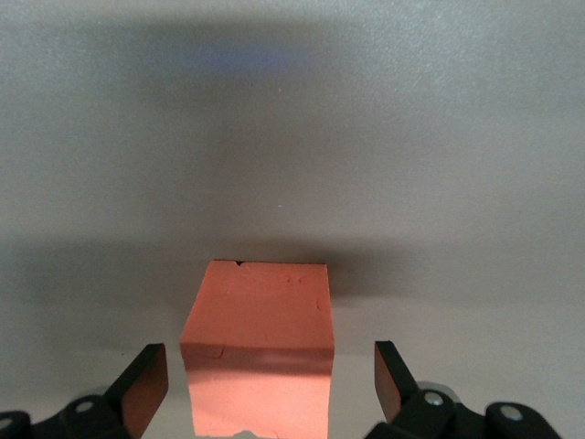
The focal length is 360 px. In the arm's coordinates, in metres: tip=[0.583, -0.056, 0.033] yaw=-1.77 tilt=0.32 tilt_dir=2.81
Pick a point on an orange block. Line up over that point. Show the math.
Orange block: at (257, 340)
Where the gripper would land: (271, 349)
Error right in the picture ≈ -0.005 m
Error up in the picture ≈ 0.013 m
Picture right, in the arm's axes = (cos(yaw), sin(yaw)) = (cos(-1.77), sin(-1.77)) = (-0.198, -0.980)
Picture up, in the arm's axes = (-sin(yaw), cos(yaw)) = (0.980, -0.198)
Move = error right × picture right + error up × picture up = -0.005 × (-0.198, -0.980) + 0.013 × (0.980, -0.198) = (0.014, 0.002) m
New position = tip + move = (0.583, -0.056) + (0.014, 0.002) = (0.597, -0.054) m
Distance to move = √(0.014² + 0.002²) = 0.014 m
Lined up already (within 0.02 m)? 0.014 < 0.02, so yes
